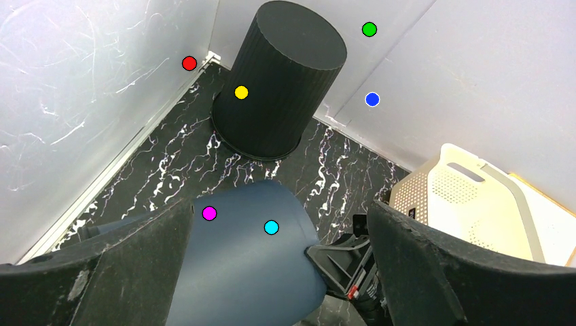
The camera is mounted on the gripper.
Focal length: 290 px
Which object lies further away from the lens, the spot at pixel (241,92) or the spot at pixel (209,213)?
The spot at pixel (241,92) is further.
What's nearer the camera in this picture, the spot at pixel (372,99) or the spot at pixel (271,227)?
I'd say the spot at pixel (271,227).
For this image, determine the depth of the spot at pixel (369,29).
Around 65.4 centimetres.
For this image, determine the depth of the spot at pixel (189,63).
It's roughly 71.2 centimetres from the lens.
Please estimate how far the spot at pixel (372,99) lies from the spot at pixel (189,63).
I'd say 47.6 centimetres.
